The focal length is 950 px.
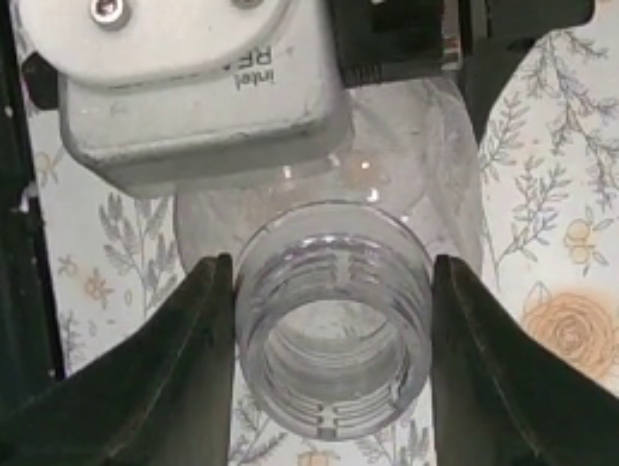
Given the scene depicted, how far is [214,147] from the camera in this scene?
0.14m

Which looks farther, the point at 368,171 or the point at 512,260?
the point at 512,260

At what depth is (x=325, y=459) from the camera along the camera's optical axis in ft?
1.45

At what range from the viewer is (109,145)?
134 millimetres

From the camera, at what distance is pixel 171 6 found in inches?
5.16

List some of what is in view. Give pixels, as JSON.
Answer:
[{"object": "clear bottle", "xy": [334, 339]}]

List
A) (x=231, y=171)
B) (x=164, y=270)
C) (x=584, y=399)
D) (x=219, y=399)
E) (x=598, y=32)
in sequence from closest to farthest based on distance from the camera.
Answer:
(x=584, y=399)
(x=219, y=399)
(x=231, y=171)
(x=598, y=32)
(x=164, y=270)

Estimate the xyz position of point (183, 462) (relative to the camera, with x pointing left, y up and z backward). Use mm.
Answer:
(13, -23, -98)

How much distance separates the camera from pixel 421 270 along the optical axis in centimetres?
14.7

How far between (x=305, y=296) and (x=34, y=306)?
346 mm

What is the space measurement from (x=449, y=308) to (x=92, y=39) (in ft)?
0.20

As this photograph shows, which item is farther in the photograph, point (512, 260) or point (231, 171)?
point (512, 260)

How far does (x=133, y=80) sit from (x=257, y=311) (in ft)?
0.12

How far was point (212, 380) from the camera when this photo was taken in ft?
0.38

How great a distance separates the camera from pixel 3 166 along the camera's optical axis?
452 mm

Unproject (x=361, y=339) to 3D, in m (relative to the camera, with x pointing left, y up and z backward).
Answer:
(-0.008, -0.016, -0.144)

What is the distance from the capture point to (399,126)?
0.538ft
